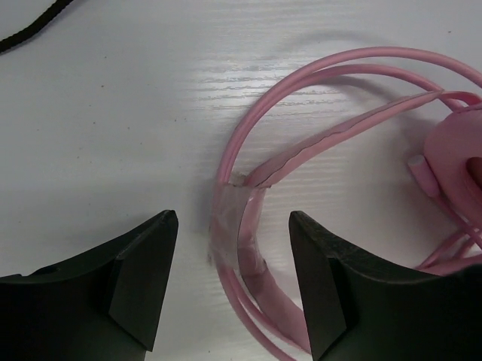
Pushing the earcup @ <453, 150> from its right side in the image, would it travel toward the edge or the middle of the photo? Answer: the middle
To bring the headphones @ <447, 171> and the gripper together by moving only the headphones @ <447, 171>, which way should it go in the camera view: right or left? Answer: left
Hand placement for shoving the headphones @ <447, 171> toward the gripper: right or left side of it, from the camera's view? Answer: right
